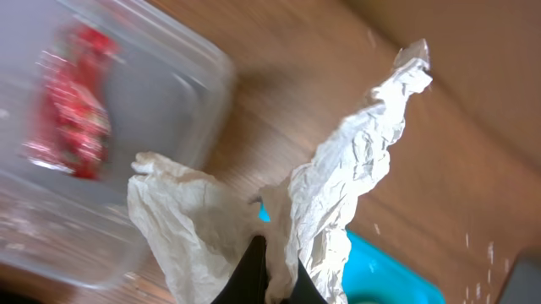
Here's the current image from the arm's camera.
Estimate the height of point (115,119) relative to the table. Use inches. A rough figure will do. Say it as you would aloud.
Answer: Zero inches
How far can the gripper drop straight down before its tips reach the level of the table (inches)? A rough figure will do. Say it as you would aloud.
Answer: Eight inches
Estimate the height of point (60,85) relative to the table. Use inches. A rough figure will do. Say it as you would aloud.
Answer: One inch
